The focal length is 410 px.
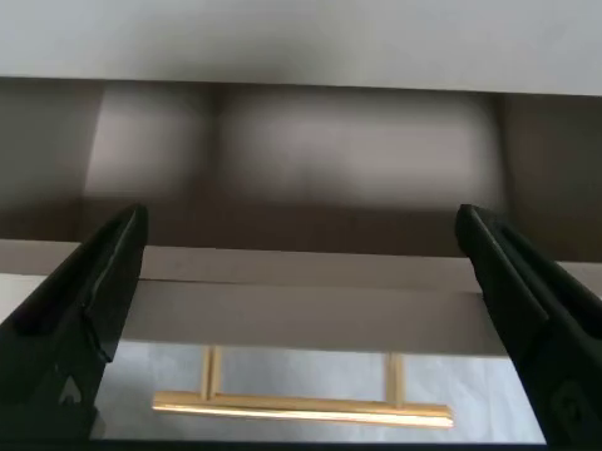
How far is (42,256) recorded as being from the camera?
0.132 m

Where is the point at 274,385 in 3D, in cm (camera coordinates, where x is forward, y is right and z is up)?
(61.4, -4.2, -24.1)

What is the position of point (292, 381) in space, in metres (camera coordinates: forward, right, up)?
(0.614, -0.014, -0.235)

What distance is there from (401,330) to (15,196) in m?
0.212

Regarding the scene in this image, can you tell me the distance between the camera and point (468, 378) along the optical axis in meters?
0.627

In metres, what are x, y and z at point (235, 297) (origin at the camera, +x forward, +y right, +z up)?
(0.131, -0.022, -0.023)

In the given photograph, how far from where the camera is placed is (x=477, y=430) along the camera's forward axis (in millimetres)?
616

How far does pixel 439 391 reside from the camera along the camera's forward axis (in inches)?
24.48

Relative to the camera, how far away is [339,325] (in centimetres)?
13.5

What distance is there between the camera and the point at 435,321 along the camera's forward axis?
0.440 feet

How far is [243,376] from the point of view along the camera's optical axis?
61.4 cm

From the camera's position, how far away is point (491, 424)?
2.022 feet

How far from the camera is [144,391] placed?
0.608 meters
